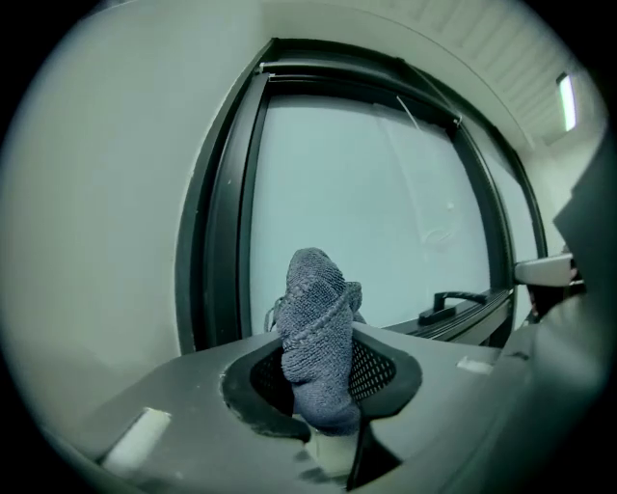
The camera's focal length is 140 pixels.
Q: Estimate depth: point column 339, row 306.
A: I'd estimate 0.076 meters.
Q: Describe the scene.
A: A wide fisheye view shows a bluish-grey, bunched-up cloth held in front of the camera, above a grey surface. Behind it is a large pale window with a dark frame, next to a plain light wall. The corners of the picture are black.
Q: How far back from the lens is the cloth seen at column 318, row 338?
A: About 0.063 meters.
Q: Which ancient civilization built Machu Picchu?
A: The Inca civilization built Machu Picchu.
Q: Tell me how far into the scene point column 335, row 208 sits, measured from the camera.
A: Somewhere near 0.300 meters.
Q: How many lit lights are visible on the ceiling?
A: There is one lit light on the ceiling.
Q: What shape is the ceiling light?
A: It is a long, narrow strip.
Q: Which one is more in the foreground, point column 371, row 204 or point column 223, row 244?
A: It's point column 223, row 244.
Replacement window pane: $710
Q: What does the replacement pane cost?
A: $710
